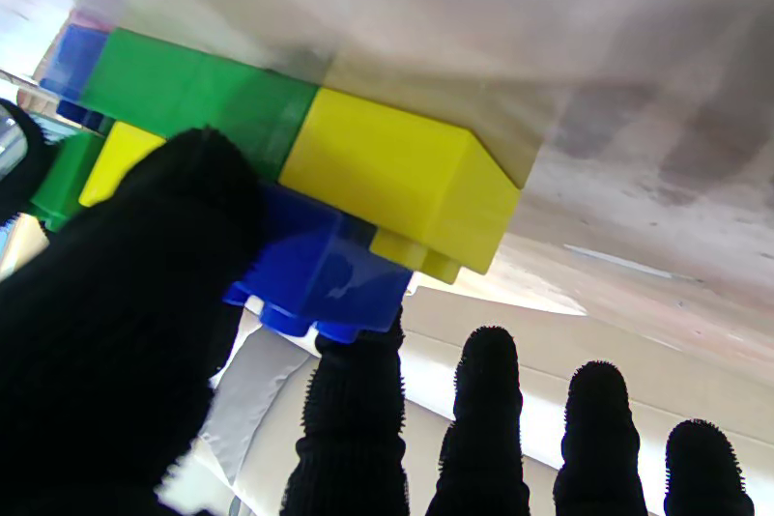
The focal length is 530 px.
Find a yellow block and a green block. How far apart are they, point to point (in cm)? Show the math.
Yellow block: pixel (397, 167), depth ≈ 8.3 cm
Green block: pixel (165, 87), depth ≈ 10.9 cm
Offset across the image ≈ 5.5 cm
Depth offset = 10.9 - 8.3 = 2.6 cm
Distance = √(offset across the image² + depth offset²) = √(5.5² + 2.6²) = 6.1 cm
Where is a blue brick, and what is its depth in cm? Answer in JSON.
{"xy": [320, 280], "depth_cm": 8.4}
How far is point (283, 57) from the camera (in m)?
0.085
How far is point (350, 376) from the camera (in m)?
0.125
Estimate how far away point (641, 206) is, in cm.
8.6
